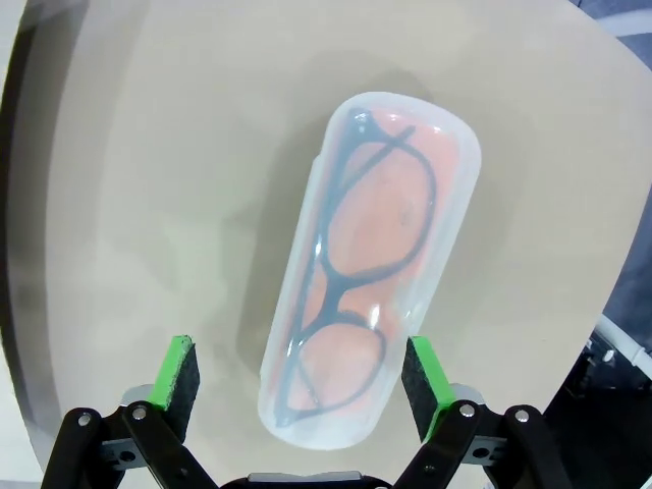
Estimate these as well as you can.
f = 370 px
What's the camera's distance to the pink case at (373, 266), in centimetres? 16.0
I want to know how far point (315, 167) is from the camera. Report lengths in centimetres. 15.3
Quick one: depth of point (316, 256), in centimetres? 15.9
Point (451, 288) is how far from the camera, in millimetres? 177
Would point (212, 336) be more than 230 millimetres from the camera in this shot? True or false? False
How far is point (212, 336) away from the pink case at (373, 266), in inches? 3.5
